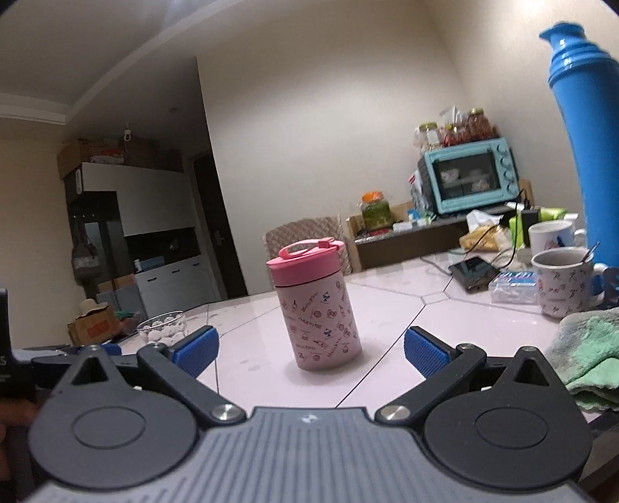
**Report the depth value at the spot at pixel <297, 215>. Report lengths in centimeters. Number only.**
166.1

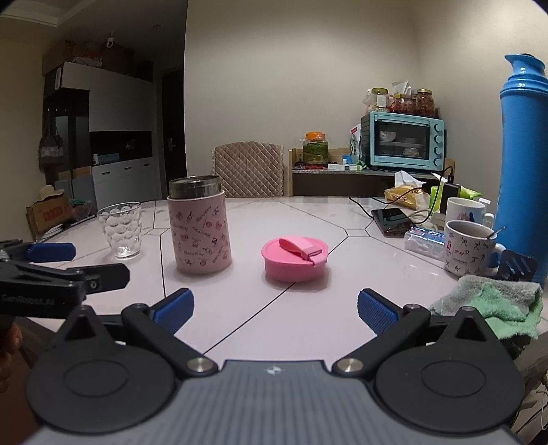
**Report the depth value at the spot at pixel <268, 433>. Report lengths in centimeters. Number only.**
3.6

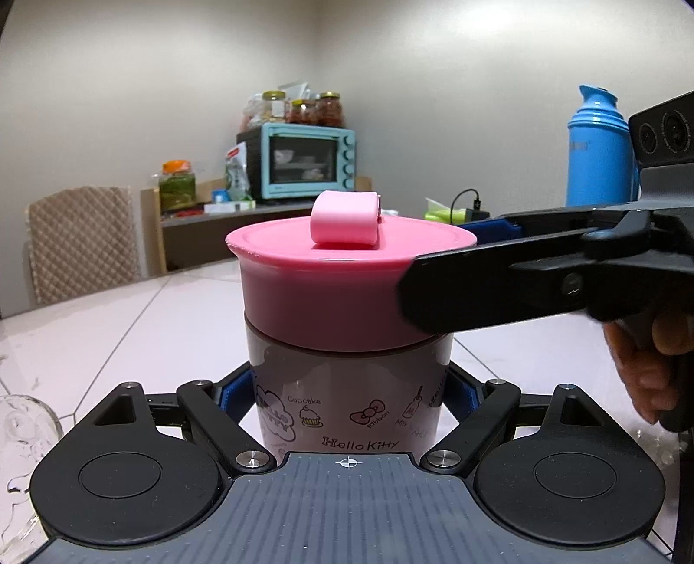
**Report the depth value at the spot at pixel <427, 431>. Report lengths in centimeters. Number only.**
10.4

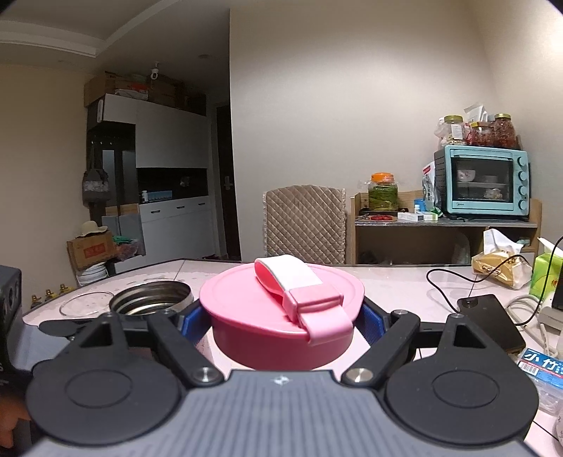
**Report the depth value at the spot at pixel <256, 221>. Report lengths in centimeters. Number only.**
156.5

